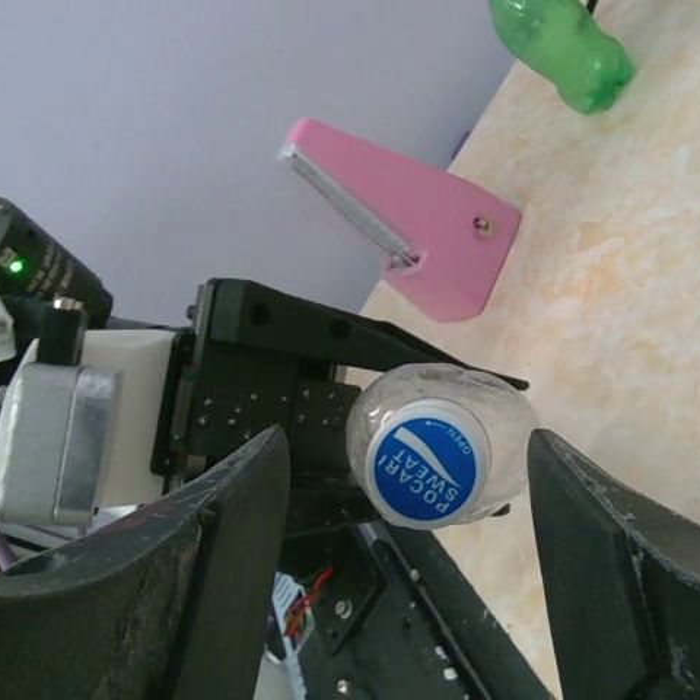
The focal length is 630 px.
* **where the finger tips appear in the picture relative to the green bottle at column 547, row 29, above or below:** Below.
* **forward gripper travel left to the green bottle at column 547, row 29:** 41.7 cm.
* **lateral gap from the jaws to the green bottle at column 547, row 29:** 9.8 cm right.
